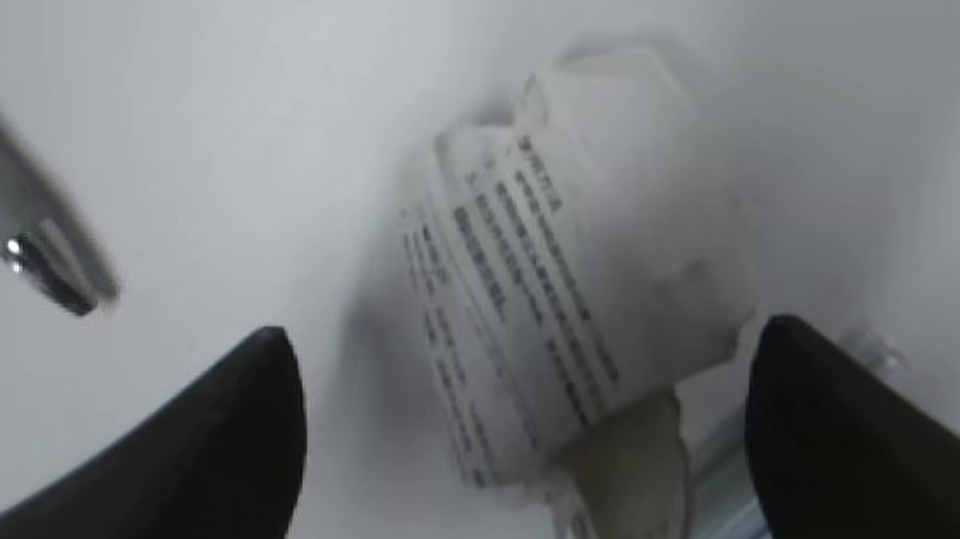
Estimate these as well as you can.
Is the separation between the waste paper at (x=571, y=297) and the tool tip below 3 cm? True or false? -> true
